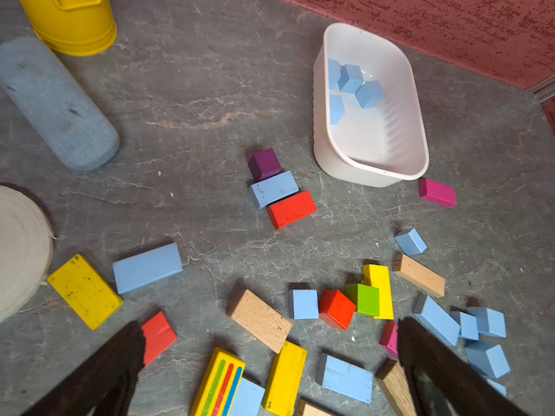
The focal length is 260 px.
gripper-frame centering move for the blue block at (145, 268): Left: 12 cm; down: 10 cm
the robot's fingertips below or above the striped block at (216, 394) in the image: Above
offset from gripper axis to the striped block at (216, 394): Left: 5 cm; down: 17 cm
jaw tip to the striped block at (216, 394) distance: 19 cm
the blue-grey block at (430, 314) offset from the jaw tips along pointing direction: 17 cm
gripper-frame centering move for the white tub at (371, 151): Right: 17 cm; down: 6 cm
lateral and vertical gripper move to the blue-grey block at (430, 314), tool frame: Right: 21 cm; down: 21 cm
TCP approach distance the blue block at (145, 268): 13 cm
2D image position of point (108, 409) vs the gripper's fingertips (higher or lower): Lower
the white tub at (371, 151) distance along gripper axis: 34 cm
